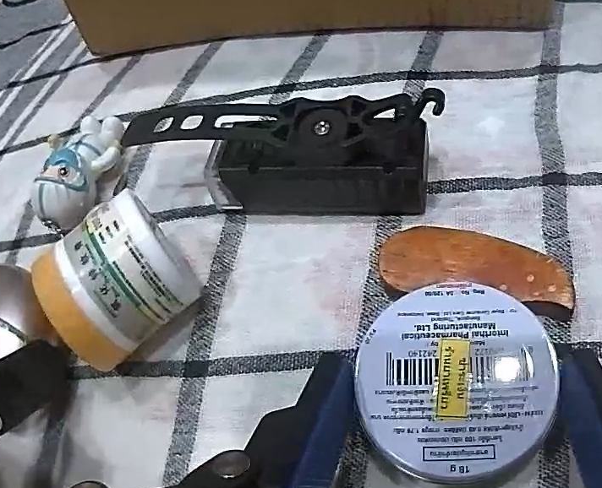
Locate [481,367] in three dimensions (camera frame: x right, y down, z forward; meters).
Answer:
(0.040, 0.029, 0.112)

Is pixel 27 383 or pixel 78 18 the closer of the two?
pixel 27 383

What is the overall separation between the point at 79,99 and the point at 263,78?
4.13 inches

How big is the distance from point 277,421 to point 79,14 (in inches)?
8.84

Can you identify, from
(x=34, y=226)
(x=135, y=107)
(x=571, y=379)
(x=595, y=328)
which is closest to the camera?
(x=571, y=379)

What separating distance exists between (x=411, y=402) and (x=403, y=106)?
80mm

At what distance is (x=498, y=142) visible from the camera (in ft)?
0.544

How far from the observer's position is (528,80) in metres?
0.177

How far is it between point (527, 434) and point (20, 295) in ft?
0.510

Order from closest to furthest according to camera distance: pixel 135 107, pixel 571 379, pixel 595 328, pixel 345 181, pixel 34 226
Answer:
pixel 571 379
pixel 595 328
pixel 345 181
pixel 34 226
pixel 135 107

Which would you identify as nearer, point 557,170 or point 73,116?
point 557,170

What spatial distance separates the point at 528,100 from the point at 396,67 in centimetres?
5.5

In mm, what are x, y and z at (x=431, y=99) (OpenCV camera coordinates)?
(35, -41, 138)

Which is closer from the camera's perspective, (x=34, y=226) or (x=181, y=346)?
(x=181, y=346)

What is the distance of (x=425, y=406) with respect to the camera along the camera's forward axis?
0.111 meters

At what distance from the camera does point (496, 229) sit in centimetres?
14.9

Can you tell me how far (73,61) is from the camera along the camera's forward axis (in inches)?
10.64

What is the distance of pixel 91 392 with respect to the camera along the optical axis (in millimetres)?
157

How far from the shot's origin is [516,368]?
10.9 cm

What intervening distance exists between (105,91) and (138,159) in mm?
62

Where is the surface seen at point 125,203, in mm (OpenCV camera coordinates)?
(-50, -11, 140)

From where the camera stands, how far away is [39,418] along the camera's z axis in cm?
15.8

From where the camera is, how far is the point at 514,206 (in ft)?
0.497
